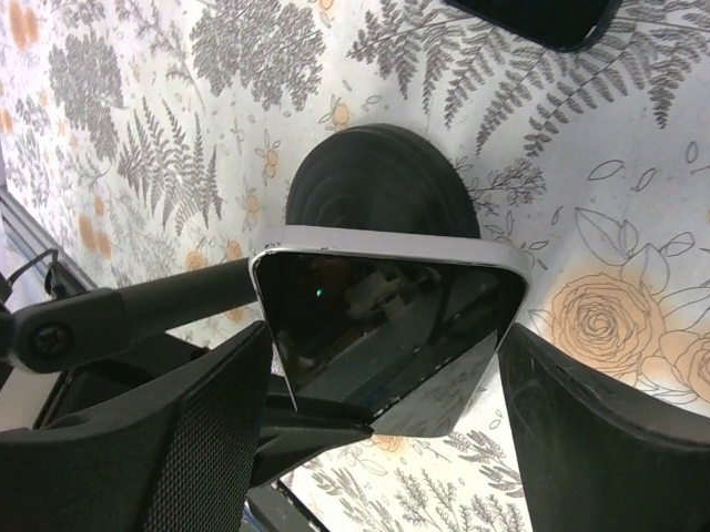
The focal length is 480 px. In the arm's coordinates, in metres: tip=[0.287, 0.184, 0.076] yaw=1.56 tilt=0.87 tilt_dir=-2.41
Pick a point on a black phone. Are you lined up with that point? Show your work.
Black phone: at (564, 24)
Going straight down, the gripper lands at: (388, 330)
Gap right in the picture ≈ 0.023 m
Gap up in the picture ≈ 0.094 m
Picture right, in the arm's axes = (cos(yaw), sin(yaw)) = (cos(1.56), sin(1.56)) = (0.011, 1.000)
Picture up, in the arm's axes = (-sin(yaw), cos(yaw)) = (-1.000, 0.011)
Move = gap right · picture right + gap up · picture up = 0.023 · (0.011, 1.000) + 0.094 · (-1.000, 0.011) = (-0.094, 0.024) m
New position = tip + move = (0.287, 0.184) + (-0.094, 0.024) = (0.193, 0.208) m
Distance to move = √((-0.094)² + 0.024²) = 0.097 m
Lined up (within 0.02 m)? 0.097 ≥ 0.02, so no
